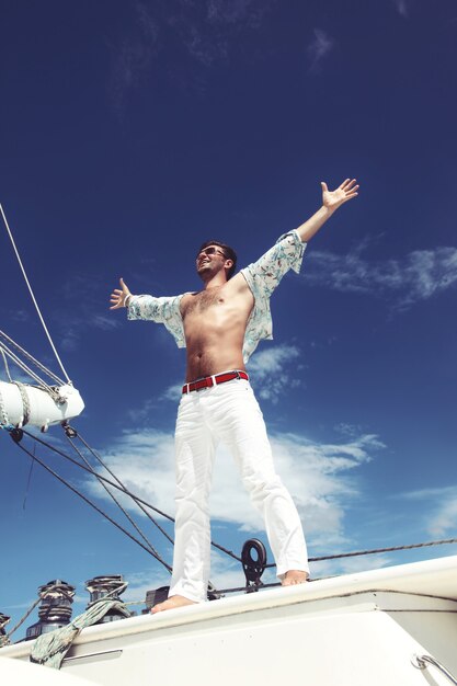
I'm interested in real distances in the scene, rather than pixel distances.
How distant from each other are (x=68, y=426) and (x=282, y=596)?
31.8ft

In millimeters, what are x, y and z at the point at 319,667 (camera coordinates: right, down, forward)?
(286, 1020, 1721)

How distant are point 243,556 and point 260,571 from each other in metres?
0.15

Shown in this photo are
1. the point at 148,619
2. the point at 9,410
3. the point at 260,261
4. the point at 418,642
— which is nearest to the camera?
the point at 418,642

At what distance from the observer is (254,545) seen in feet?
11.5

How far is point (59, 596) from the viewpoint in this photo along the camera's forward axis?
6.45 meters

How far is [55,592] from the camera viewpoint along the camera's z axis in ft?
21.3

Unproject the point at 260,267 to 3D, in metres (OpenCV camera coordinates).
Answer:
(0.23, -0.53, 3.89)

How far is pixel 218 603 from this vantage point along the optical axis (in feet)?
6.86

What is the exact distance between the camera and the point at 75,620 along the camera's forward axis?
8.72ft

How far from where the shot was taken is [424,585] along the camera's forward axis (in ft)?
5.88

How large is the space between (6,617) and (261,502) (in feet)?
18.4

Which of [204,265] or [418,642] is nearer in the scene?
[418,642]

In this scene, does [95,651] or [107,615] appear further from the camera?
[107,615]

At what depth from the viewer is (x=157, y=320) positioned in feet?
14.6

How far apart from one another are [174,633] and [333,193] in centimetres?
291

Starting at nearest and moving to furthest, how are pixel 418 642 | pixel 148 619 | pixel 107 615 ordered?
pixel 418 642 < pixel 148 619 < pixel 107 615

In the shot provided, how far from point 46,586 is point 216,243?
4.84 meters

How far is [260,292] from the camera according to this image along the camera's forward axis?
3.93 m

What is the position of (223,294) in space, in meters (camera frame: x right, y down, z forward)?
(-0.04, -0.35, 3.96)

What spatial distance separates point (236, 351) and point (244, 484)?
92 cm

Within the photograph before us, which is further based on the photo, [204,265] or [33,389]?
[33,389]

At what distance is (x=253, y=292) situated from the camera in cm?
395
